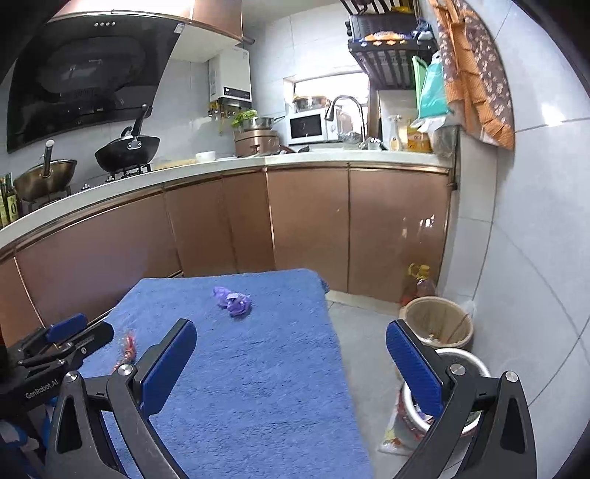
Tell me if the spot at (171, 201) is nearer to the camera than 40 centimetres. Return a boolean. False
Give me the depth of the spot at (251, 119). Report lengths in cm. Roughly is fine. About 133 centimetres
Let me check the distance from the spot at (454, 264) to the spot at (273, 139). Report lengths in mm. About 1336 millimetres
